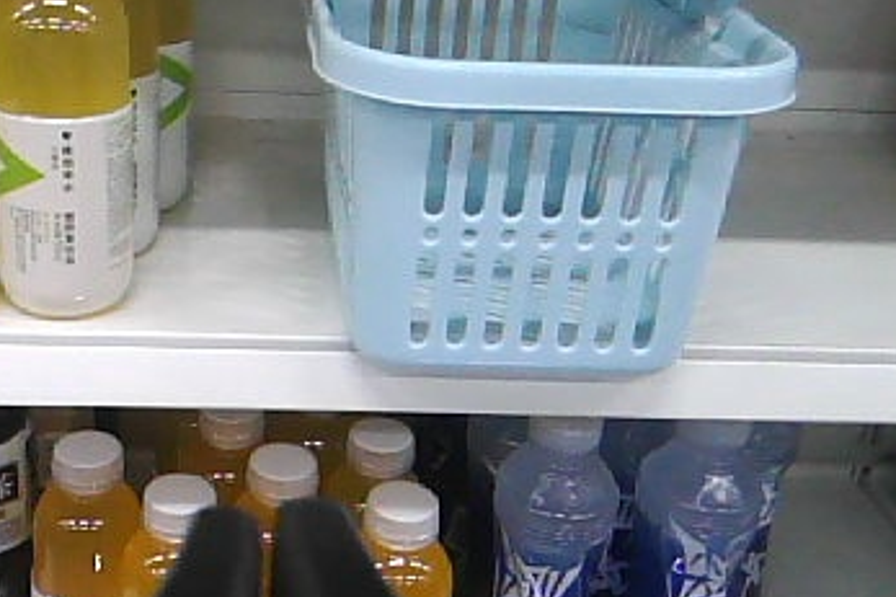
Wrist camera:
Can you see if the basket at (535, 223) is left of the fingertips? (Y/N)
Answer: N
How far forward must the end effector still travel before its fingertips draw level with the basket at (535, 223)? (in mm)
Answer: approx. 398 mm
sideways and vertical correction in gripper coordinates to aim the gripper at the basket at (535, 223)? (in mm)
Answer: right 119 mm; down 103 mm
